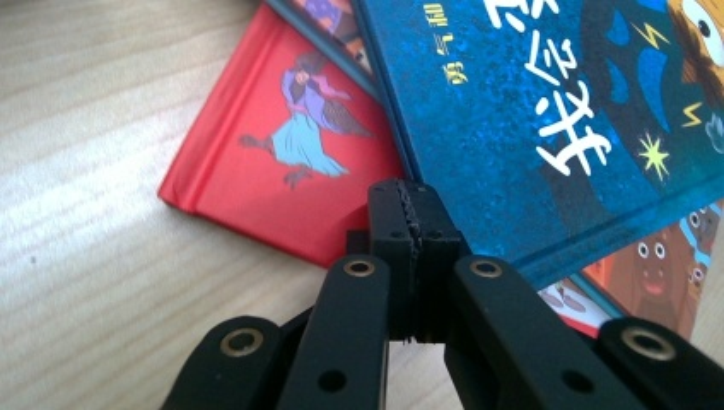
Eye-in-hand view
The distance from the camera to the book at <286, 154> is 10 centimeters.
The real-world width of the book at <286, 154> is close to 5 centimeters.
